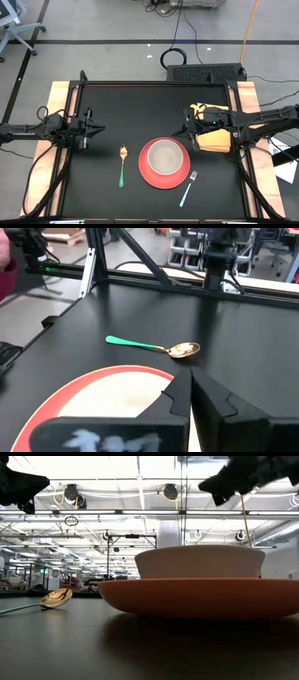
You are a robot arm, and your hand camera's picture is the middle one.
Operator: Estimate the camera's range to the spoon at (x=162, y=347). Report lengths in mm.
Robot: around 432mm
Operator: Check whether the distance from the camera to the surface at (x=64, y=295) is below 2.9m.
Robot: yep
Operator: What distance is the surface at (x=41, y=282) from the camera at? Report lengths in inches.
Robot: around 91.5in
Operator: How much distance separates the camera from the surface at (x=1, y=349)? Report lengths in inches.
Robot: around 15.6in
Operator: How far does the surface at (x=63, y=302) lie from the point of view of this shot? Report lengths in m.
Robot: around 2.138m
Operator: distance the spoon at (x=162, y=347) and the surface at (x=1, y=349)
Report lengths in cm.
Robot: around 30.2cm
